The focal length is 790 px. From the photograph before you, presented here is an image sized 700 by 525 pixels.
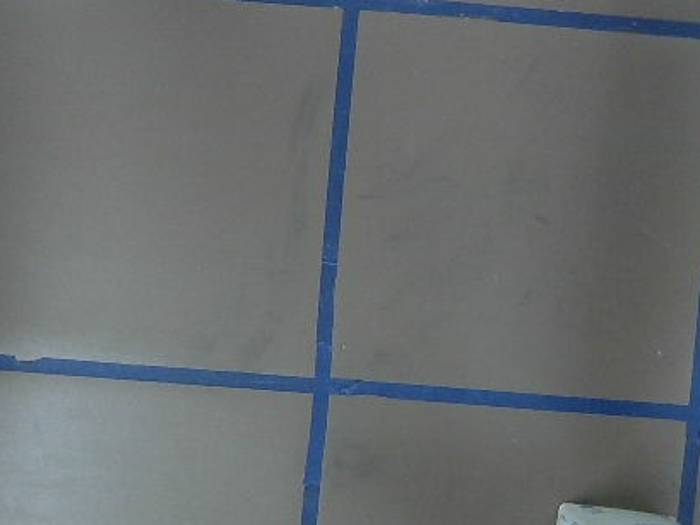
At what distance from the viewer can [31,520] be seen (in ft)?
1.58

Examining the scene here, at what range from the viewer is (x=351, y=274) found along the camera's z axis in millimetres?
494

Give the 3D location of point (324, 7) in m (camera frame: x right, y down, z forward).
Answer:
(-0.016, -0.156, 0.492)

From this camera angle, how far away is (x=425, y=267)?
0.50 m

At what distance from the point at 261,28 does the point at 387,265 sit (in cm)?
16.6

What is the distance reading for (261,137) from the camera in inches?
19.29

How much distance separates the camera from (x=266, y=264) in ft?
1.61

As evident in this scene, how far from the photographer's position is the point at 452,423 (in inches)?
19.60

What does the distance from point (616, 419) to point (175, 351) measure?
281 millimetres

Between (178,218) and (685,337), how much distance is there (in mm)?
327

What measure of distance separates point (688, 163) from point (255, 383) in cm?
30.4

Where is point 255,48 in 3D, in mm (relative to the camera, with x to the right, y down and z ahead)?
(-58, -131, 490)

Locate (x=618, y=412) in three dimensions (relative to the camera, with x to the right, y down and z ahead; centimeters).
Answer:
(17.0, 9.5, 50.5)

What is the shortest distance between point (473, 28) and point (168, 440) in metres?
0.32

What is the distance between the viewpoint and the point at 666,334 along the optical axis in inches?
19.96

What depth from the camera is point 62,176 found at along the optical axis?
482mm

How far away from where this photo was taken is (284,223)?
491 mm

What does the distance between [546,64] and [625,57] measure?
0.162 ft
